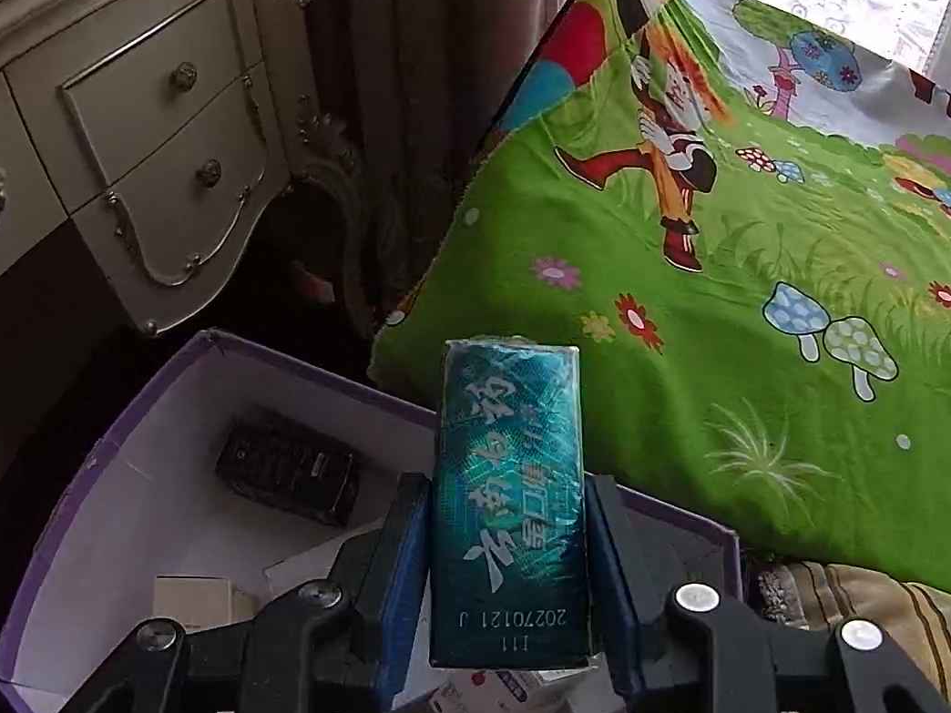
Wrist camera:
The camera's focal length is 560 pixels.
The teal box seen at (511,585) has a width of 3.0 cm.
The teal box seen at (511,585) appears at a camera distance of 10.0 cm.
